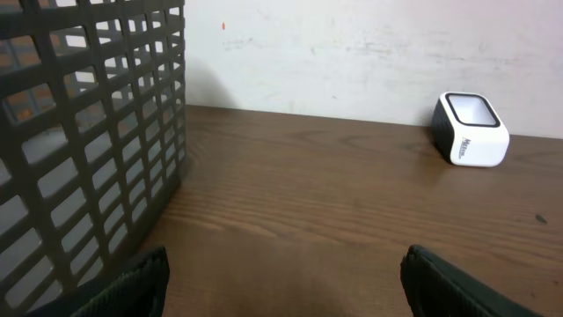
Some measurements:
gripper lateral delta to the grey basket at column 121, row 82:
Left by 0.120 m
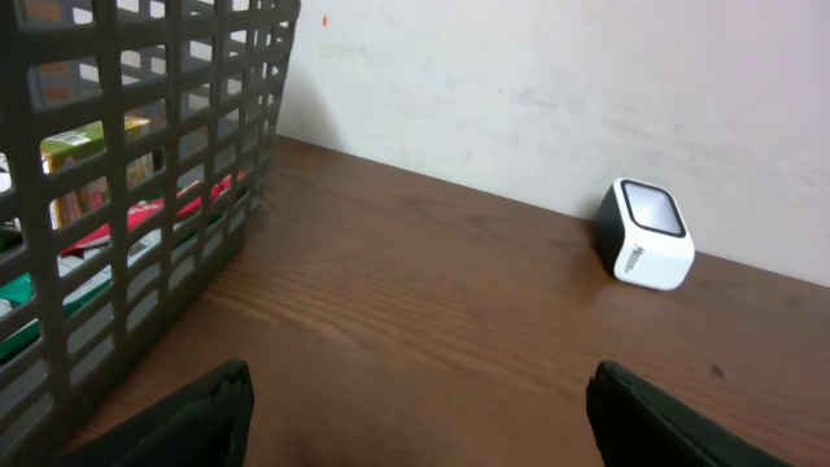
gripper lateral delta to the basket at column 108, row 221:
Left by 0.130 m
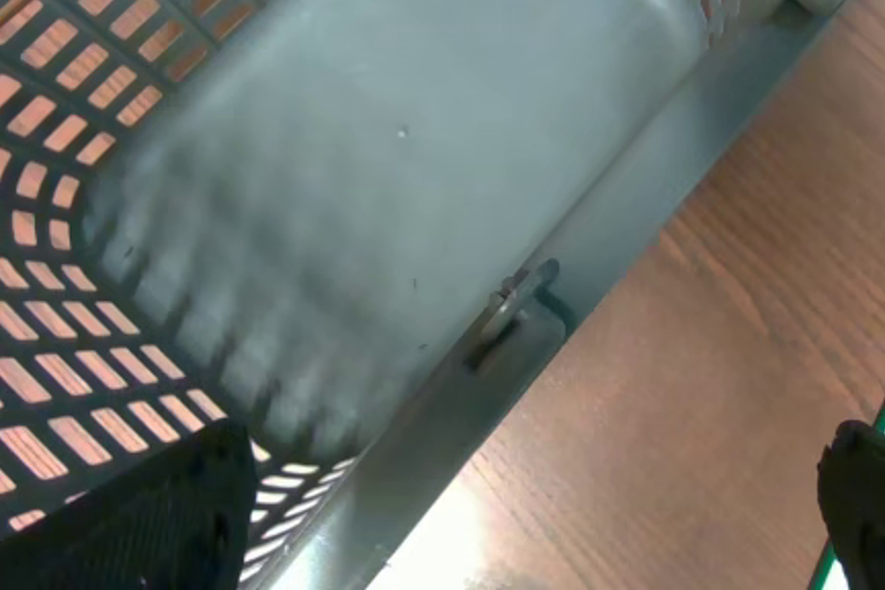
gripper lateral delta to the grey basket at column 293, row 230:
Left by 0.145 m
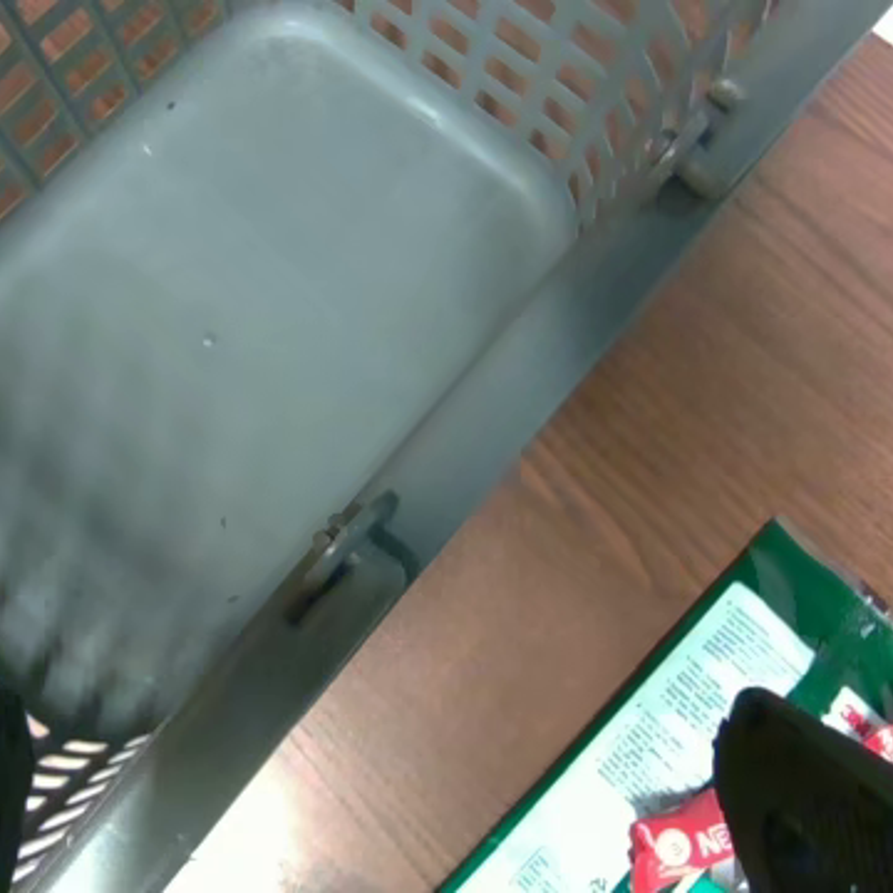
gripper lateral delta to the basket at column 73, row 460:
Left by 0.147 m
